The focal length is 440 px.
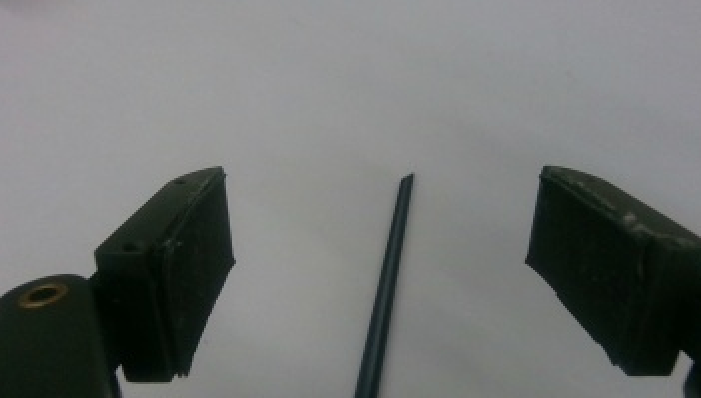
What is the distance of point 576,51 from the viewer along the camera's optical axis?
0.709ft

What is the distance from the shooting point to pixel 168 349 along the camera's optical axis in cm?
7.3

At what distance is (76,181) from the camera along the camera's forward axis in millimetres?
210

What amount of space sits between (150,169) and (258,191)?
5.6cm

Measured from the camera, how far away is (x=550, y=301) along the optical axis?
0.168 metres

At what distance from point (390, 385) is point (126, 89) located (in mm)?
199

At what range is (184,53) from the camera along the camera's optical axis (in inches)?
9.40

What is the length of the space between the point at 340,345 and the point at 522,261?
0.081 m

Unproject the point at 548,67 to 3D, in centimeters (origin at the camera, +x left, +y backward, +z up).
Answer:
(-9.7, -21.4, 6.5)

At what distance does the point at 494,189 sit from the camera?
19.0 cm

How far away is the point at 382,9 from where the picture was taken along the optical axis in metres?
0.239

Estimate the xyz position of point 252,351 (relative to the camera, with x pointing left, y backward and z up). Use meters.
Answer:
(0.039, -0.171, -0.060)

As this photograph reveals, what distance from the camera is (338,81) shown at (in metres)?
0.222

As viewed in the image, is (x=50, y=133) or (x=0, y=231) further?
(x=50, y=133)

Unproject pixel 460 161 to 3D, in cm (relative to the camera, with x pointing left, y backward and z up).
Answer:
(-5.0, -19.7, 1.7)

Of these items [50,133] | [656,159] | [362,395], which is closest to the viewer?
[362,395]

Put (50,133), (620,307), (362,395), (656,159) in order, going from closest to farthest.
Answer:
(620,307), (362,395), (656,159), (50,133)

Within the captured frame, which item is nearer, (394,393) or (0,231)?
(394,393)

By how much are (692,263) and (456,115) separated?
0.147 meters

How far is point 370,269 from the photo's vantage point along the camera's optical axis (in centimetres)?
18.0

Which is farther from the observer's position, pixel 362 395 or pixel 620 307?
pixel 362 395

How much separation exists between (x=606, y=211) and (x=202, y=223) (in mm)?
77

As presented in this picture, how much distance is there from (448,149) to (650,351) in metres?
0.136
